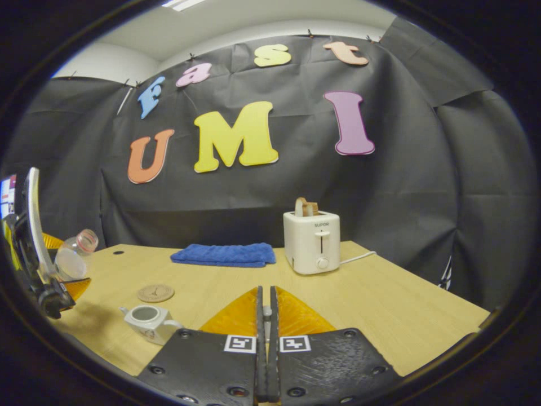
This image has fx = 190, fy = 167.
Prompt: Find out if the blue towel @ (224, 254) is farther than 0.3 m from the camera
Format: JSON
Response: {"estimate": true}

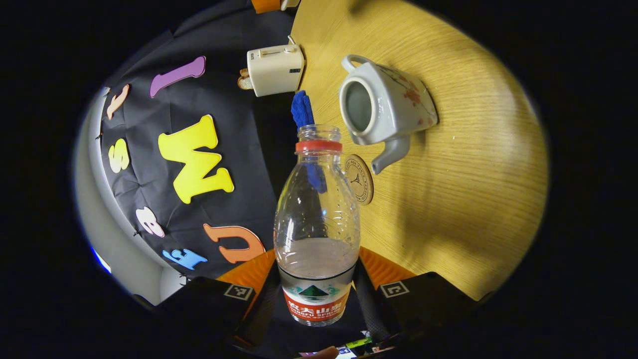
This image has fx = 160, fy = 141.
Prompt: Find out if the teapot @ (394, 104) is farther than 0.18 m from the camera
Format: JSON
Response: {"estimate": false}

